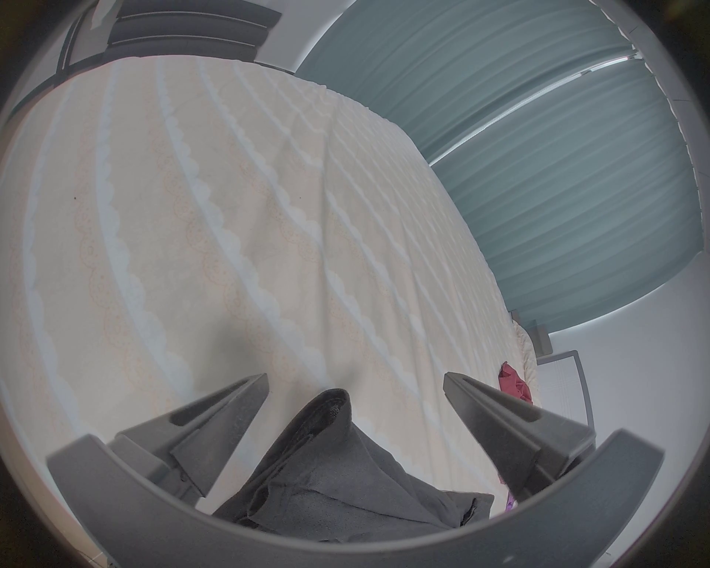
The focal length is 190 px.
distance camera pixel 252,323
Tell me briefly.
Estimated at 12.6 cm.

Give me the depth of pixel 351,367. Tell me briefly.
16.9 cm or so.

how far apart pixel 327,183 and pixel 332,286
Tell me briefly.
Around 15.2 cm, point to point.

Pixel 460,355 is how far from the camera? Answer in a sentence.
Pixel 460,355 sits about 33.7 cm away.

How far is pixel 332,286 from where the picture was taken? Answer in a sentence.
It's roughly 18.8 cm from the lens.

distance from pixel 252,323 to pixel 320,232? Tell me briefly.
Approximately 11.6 cm.

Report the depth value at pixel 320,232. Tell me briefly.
19.8 cm.

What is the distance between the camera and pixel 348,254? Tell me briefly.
Somewhere near 22.1 cm.

